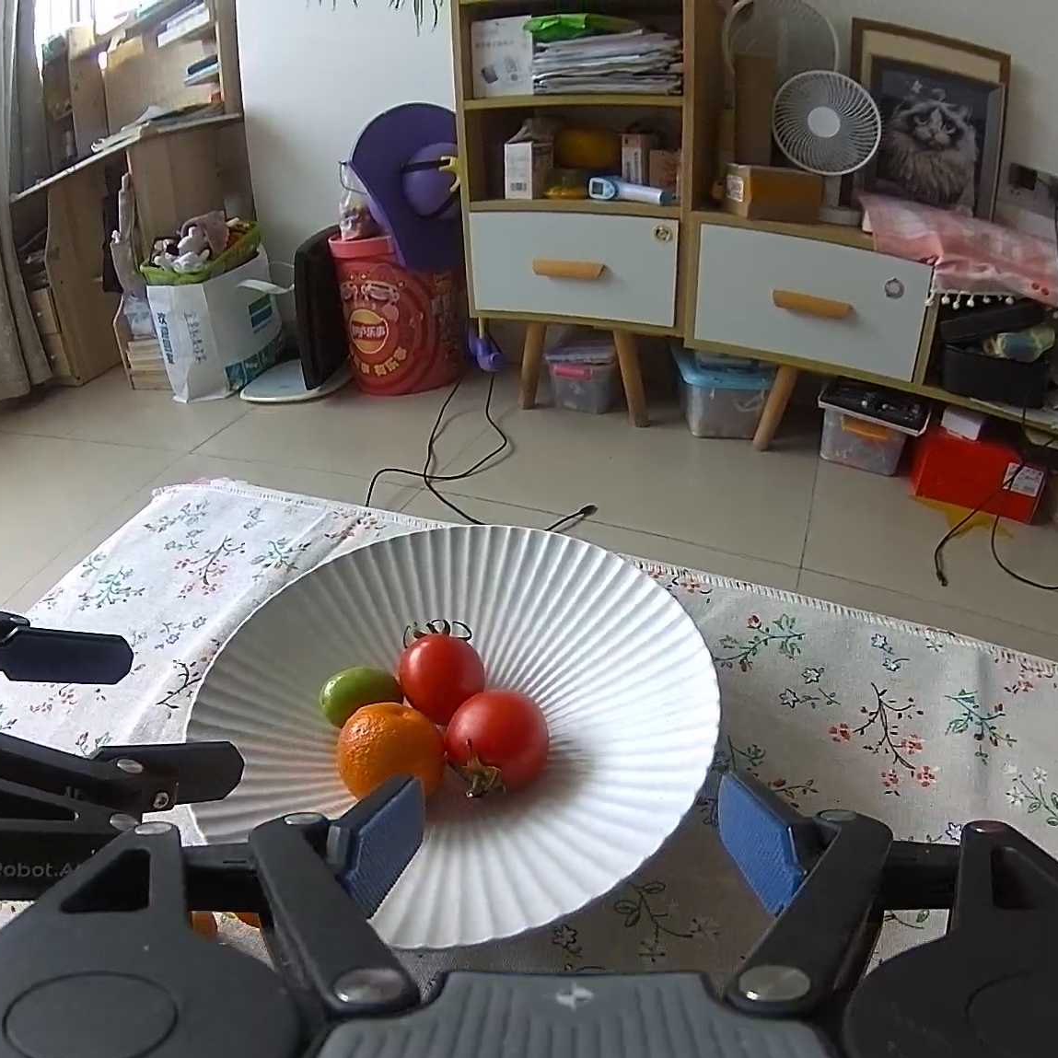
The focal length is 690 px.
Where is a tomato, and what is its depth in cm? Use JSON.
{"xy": [496, 741], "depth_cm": 24.4}
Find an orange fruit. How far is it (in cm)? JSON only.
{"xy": [384, 741], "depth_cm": 23.5}
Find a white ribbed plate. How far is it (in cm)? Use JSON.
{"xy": [578, 629], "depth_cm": 30.3}
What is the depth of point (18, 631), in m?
0.17
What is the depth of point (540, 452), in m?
1.14
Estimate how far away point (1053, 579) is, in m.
0.88
